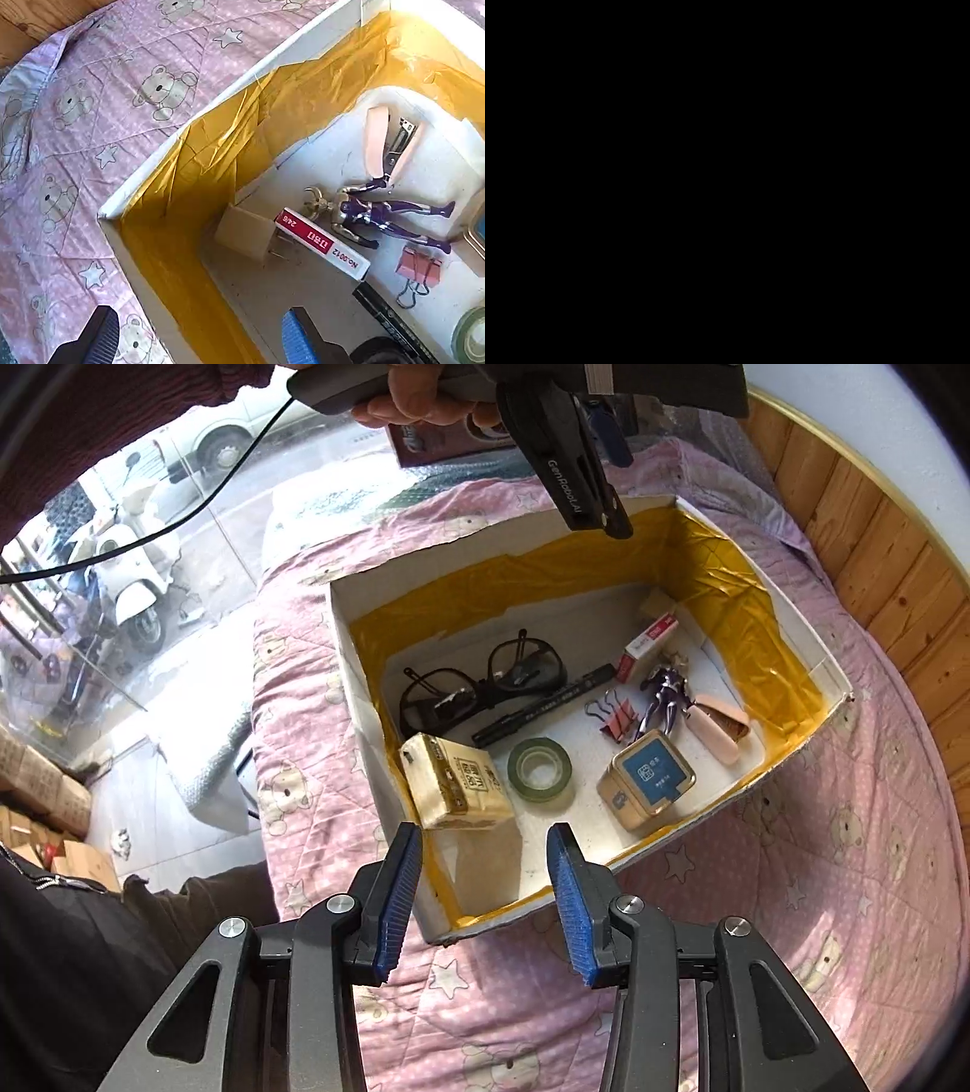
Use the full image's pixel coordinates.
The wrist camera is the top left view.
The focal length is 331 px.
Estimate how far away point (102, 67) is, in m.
0.36
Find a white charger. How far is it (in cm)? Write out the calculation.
Location: (244, 232)
Edge pixels: (220, 220), (270, 243)
Size in pixels = sqrt((270 - 220)**2 + (243 - 220)**2) = 55 px
Actual size ~ 4.1 cm
Distance from the camera = focal length * actual size / size in pixels = 331 * 4.1 / 55 = 24.7 cm
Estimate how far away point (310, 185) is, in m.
0.24
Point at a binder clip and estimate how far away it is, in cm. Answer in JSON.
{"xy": [419, 267], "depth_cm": 19.3}
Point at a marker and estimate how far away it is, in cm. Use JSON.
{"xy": [399, 329], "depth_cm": 19.0}
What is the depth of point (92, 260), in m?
0.32
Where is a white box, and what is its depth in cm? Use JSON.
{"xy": [308, 41], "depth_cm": 14.6}
